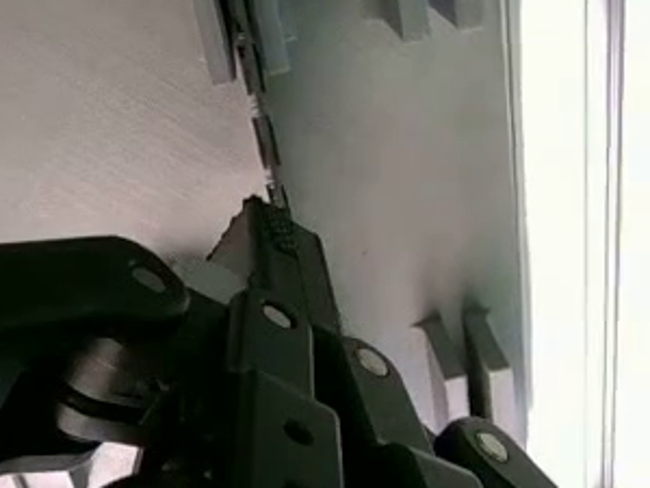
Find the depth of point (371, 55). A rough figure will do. Depth: 19 centimetres.
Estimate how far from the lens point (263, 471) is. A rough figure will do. Around 8 centimetres.
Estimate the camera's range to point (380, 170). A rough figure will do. It's about 20 centimetres away.
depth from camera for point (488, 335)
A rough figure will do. The camera is 21 centimetres from point (488, 335).
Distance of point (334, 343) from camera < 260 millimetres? yes
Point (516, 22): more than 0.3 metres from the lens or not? no
